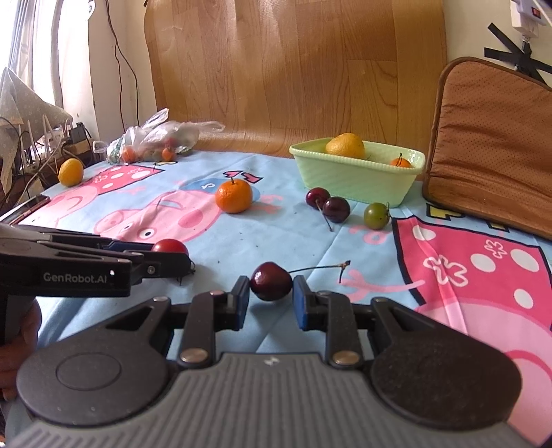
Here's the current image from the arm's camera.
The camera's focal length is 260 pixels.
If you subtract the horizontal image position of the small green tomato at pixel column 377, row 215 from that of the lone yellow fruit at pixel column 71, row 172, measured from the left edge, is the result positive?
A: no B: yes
A
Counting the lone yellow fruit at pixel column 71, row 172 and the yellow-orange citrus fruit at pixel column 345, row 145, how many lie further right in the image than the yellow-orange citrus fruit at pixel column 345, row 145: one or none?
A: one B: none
B
